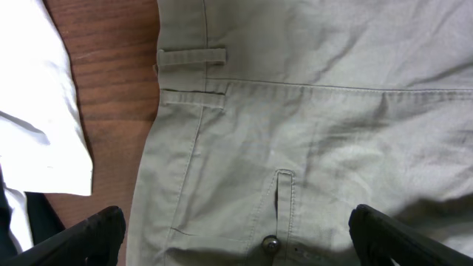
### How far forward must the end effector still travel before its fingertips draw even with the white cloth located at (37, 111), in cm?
Looks like 9.9 cm.

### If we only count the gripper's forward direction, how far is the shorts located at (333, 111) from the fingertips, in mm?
About 121 mm.

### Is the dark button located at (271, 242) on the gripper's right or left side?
From what I can see, right.

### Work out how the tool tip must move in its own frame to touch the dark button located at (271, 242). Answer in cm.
The hand-frame displacement from the fingertips to the dark button located at (271, 242) is 3.0 cm to the right, 10.6 cm down and 7.6 cm forward.

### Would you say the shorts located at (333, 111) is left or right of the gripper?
The answer is right.

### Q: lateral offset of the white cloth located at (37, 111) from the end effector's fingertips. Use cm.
For the white cloth located at (37, 111): 15.3 cm to the left.

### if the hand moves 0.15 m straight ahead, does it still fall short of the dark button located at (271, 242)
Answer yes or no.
no

